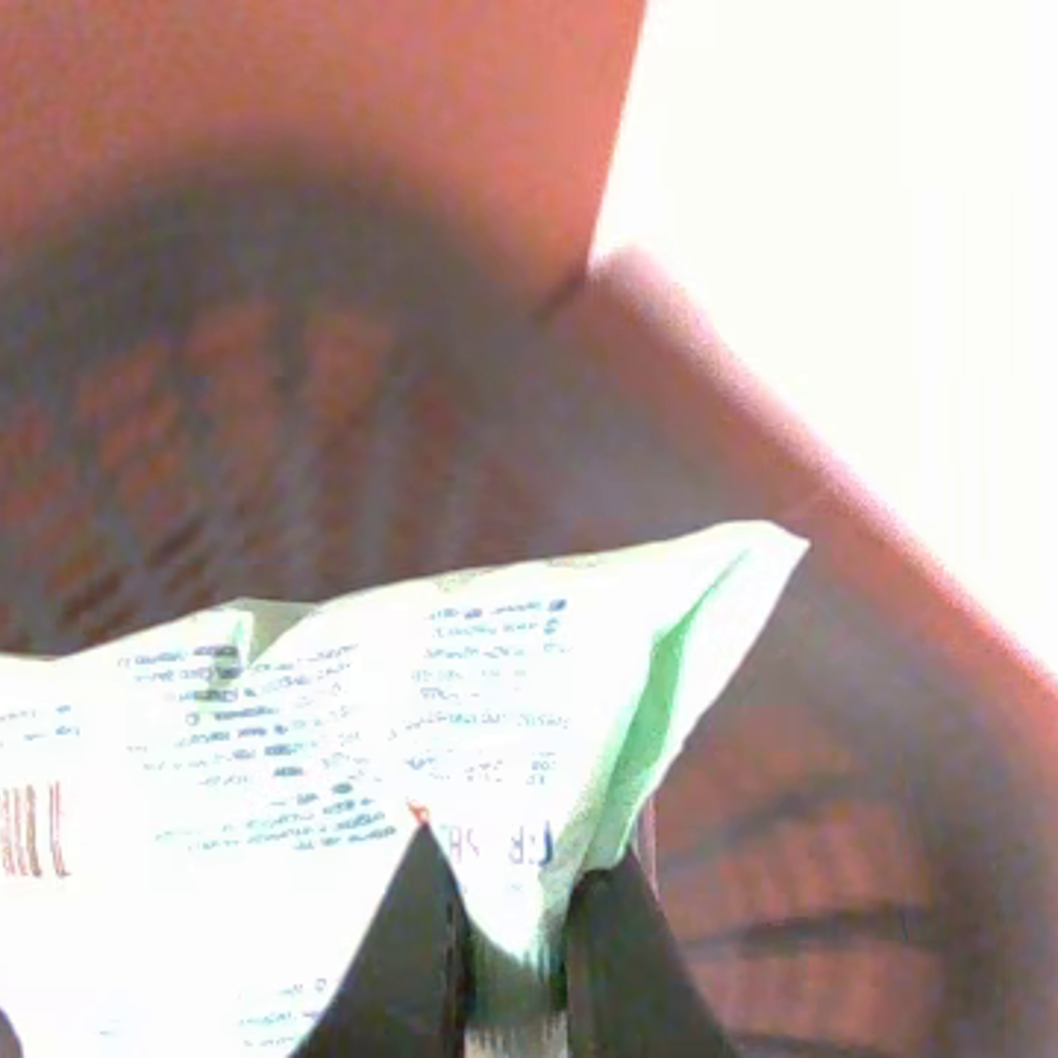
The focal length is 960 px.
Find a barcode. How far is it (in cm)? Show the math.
Location: (13, 818)
Endpoints: (15, 789), (23, 874)
Apparent size = √((23 - 15)² + (874 - 789)²) = 85 px
Physical size ≈ 1.1 cm
Distance = focal length · physical size / apparent size = 960 · 1.1 / 85 = 12.4 cm
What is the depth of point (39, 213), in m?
0.304
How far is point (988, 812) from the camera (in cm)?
52.6
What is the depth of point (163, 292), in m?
0.362
